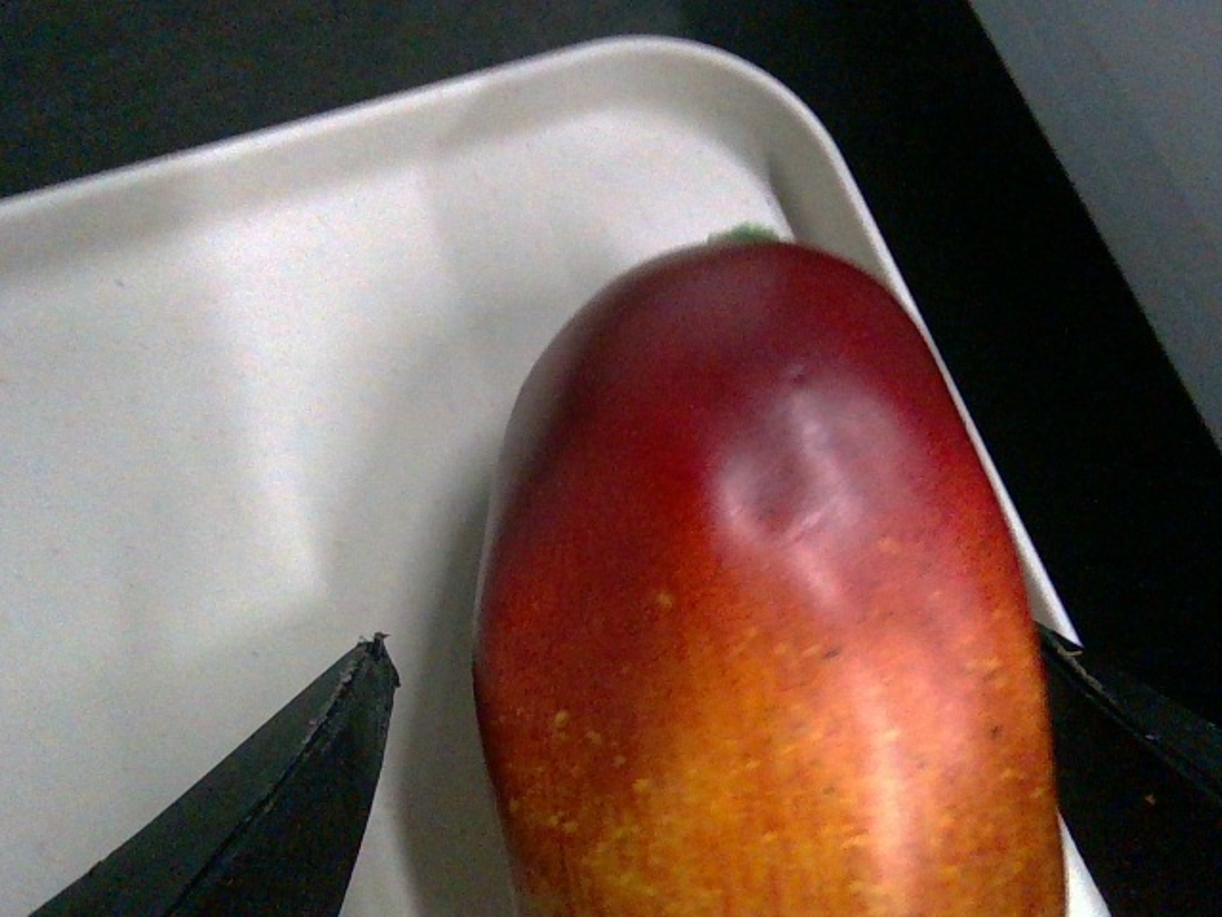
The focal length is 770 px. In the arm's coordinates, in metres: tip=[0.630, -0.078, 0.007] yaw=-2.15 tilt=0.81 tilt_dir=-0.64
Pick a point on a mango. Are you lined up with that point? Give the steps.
Mango: pixel (764, 612)
Going straight down, the gripper lands at: (694, 648)
Error right in the picture ≈ 0.002 m
Error up in the picture ≈ 0.001 m
Picture right, in the arm's axes = (cos(yaw), sin(yaw)) = (cos(-2.15), sin(-2.15)) = (-0.547, -0.837)
Picture up, in the arm's axes = (-sin(yaw), cos(yaw)) = (0.837, -0.547)
Move = error right × picture right + error up × picture up = 0.002 × (-0.547, -0.837) + 0.001 × (0.837, -0.547) = (0.000, -0.002) m
Goal = tip + move = (0.630, -0.078) + (0.000, -0.002) = (0.630, -0.080) m
Length of the move = √(0.000² + (-0.002)²) = 0.002 m
Lined up (within 0.02 m)? 0.002 < 0.02, so yes
